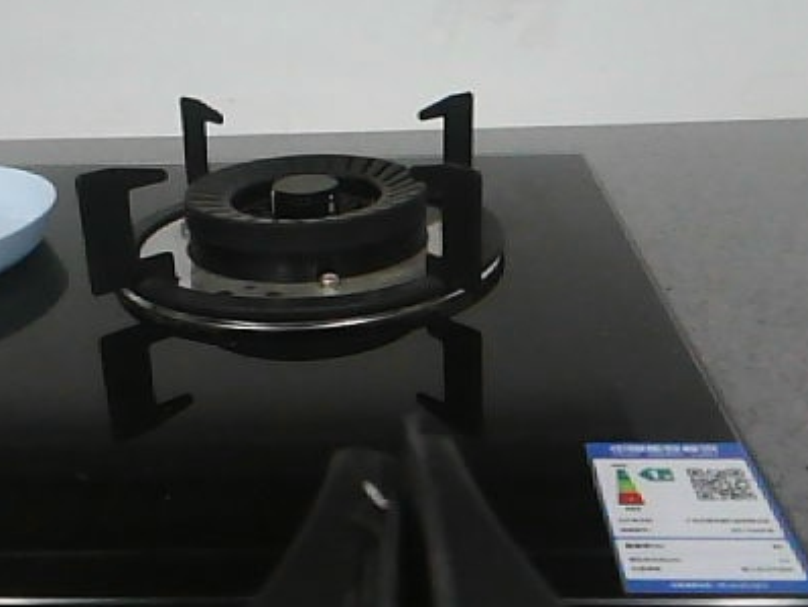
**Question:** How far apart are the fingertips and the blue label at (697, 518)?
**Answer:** 0.173 m

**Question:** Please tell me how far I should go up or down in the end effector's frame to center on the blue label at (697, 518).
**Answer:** 0.088 m down

